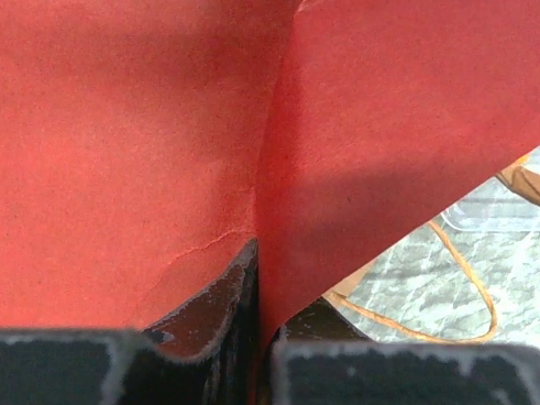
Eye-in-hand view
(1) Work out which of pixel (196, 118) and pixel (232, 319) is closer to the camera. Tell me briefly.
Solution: Going with pixel (232, 319).
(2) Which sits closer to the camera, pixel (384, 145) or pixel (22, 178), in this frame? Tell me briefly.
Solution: Pixel (384, 145).
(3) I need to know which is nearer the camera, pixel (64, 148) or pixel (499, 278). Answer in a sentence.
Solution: The nearer one is pixel (64, 148).
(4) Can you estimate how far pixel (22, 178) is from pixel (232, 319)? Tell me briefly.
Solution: Straight line: 21.2 cm.
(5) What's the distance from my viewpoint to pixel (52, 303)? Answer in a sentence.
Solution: It's about 26.5 cm away.
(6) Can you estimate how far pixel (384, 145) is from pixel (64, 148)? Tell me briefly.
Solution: Approximately 18.8 cm.
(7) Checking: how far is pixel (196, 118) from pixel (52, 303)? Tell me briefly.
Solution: Estimated: 12.9 cm.
